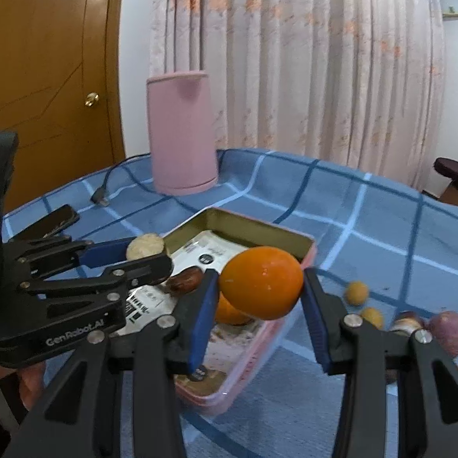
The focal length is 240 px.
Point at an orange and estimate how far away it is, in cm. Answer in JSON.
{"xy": [261, 282], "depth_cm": 9.8}
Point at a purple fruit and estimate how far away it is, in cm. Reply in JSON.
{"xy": [448, 326], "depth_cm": 14.5}
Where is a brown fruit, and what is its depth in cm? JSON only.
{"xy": [182, 283], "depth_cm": 21.7}
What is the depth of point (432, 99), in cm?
161.4
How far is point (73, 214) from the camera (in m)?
0.35
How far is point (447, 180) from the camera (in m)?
1.89
